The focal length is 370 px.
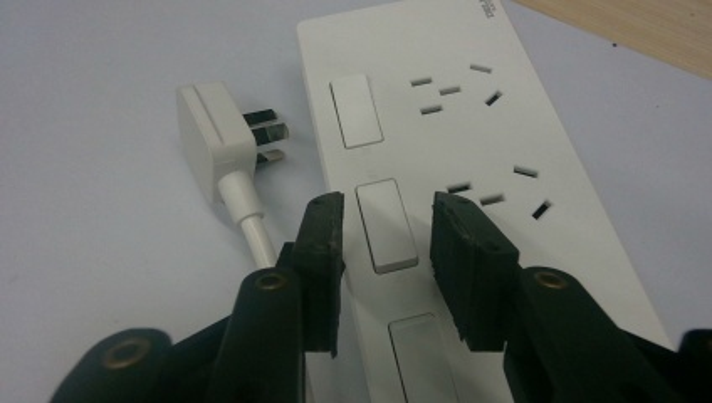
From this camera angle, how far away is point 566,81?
163 mm

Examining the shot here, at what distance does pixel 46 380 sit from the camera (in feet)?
0.409

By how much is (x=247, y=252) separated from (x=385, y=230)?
5.7cm

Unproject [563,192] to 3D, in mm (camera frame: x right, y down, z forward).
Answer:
(68, -3, 119)

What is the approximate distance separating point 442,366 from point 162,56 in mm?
183

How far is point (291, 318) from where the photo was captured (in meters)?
0.062

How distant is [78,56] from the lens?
0.590 ft

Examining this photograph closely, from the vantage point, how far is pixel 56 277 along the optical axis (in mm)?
138

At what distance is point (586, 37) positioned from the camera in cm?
17.1

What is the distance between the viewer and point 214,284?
0.134 meters

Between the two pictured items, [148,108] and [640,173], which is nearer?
[640,173]

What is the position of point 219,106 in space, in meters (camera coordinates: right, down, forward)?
(-0.046, -0.033, 0.123)

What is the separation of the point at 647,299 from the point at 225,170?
13.3 centimetres

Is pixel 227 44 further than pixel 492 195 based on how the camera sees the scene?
Yes

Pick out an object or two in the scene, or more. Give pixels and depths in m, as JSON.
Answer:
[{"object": "power strip", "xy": [519, 126], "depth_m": 0.128}]

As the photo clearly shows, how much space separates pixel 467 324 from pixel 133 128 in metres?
0.161

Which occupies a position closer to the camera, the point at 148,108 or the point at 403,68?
the point at 403,68

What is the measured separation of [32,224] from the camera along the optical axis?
0.482 feet
